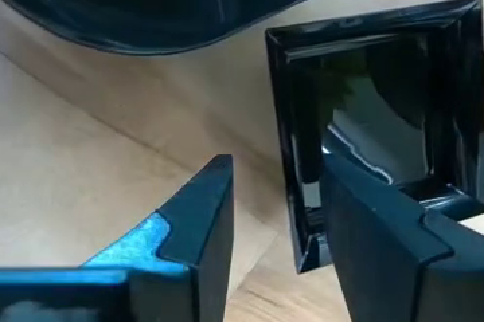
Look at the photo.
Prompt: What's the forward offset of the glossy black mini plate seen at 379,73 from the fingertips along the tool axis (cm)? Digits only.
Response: 2.5

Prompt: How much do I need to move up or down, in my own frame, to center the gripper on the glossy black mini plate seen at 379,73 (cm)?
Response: 2.0 up

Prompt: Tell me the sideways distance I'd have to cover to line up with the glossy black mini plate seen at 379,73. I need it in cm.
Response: 2.8 to the right

